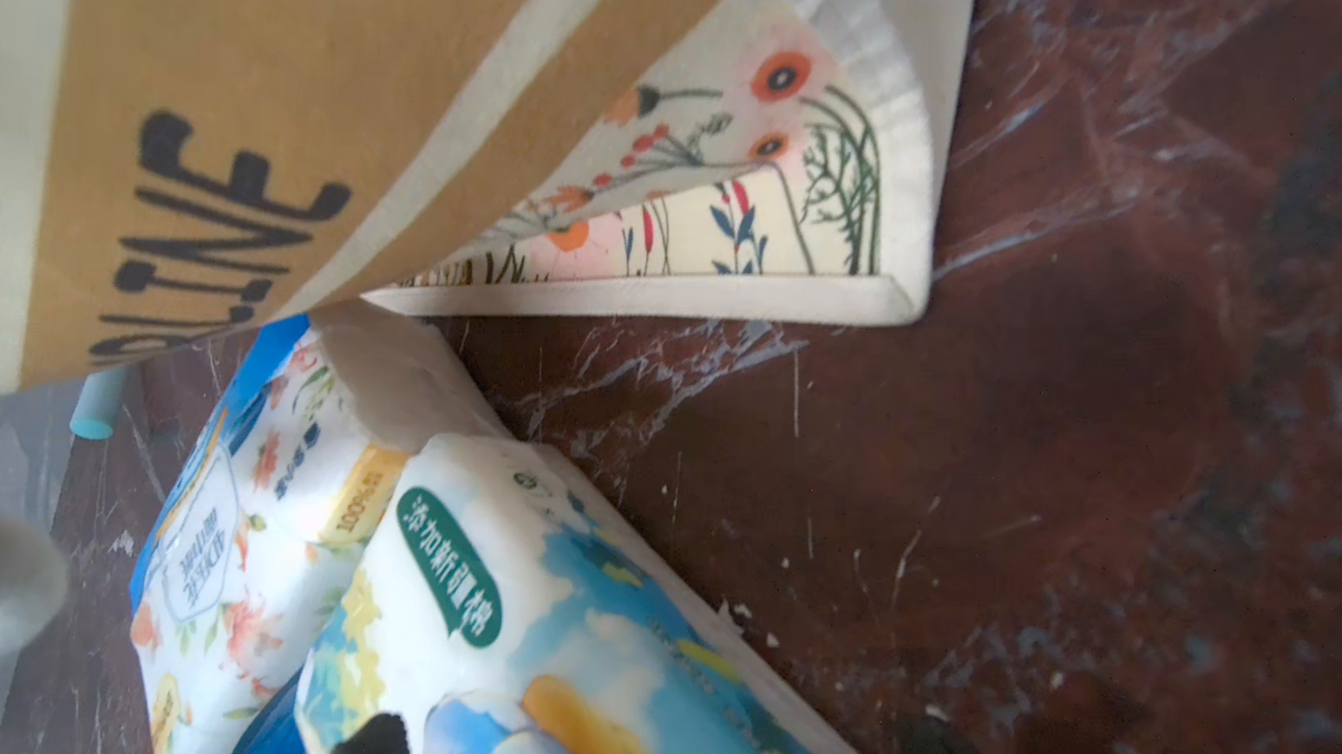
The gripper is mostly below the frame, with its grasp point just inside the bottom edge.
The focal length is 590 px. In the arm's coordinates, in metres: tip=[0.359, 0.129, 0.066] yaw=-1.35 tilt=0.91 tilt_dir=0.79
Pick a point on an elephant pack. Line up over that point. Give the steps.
Elephant pack: at (601, 694)
Where the gripper would land: (652, 739)
Error right in the image ≈ -0.009 m
Error up in the image ≈ 0.005 m
Image right, in the arm's axes = (cos(yaw), sin(yaw)) = (cos(-1.35), sin(-1.35)) = (0.219, -0.976)
Image up, in the arm's axes = (-sin(yaw), cos(yaw)) = (0.976, 0.219)
Move = error right · image right + error up · image up = -0.009 · (0.219, -0.976) + 0.005 · (0.976, 0.219) = (0.003, 0.010) m
Target = tip + move = (0.359, 0.129) + (0.003, 0.010) = (0.362, 0.139) m
Length of the move = √(0.003² + 0.010²) = 0.010 m
Lined up before the move (within 0.02 m)? 0.010 < 0.02, so yes
